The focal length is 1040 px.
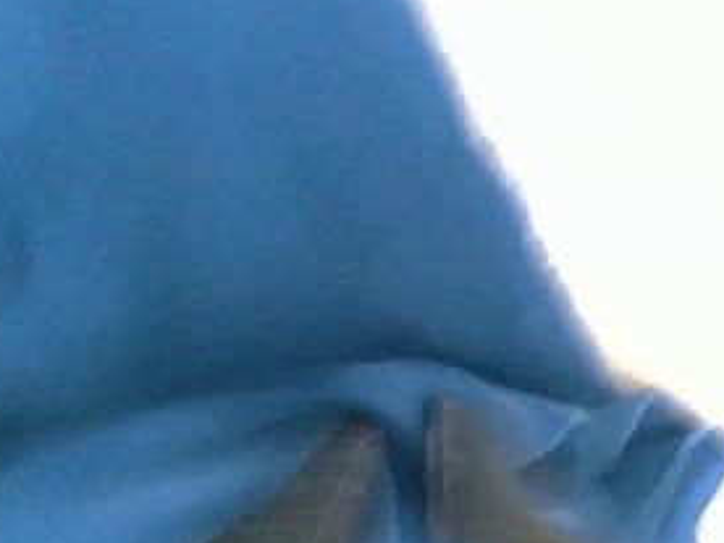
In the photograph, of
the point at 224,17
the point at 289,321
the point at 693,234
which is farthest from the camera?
the point at 693,234

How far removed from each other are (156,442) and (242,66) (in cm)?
7.4

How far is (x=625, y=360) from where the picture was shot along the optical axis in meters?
0.238

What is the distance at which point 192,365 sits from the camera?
199 mm

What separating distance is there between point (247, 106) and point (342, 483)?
0.094 meters

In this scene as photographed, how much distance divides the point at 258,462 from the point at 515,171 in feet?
0.259

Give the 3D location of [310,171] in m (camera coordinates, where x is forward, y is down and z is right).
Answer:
(0.192, -0.018, -0.009)

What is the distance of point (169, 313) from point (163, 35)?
0.165 ft

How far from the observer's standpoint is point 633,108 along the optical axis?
21.7 cm

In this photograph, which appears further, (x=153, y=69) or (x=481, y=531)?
(x=153, y=69)

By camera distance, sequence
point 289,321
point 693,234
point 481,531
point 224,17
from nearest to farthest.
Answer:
point 481,531 → point 224,17 → point 289,321 → point 693,234

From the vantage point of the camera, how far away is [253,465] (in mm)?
207

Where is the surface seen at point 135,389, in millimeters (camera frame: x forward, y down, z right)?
(198, 22, -43)

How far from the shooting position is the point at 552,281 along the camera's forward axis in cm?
21.9

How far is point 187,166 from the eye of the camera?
0.187 metres

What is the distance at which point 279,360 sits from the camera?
8.03 inches

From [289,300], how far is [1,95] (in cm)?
6.2

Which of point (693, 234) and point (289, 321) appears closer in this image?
point (289, 321)

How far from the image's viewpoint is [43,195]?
18.3 centimetres

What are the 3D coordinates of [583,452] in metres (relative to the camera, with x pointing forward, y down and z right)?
(0.229, 0.041, 0.050)

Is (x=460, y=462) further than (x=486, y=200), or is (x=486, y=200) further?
(x=486, y=200)

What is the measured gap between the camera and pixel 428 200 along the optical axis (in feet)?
0.658
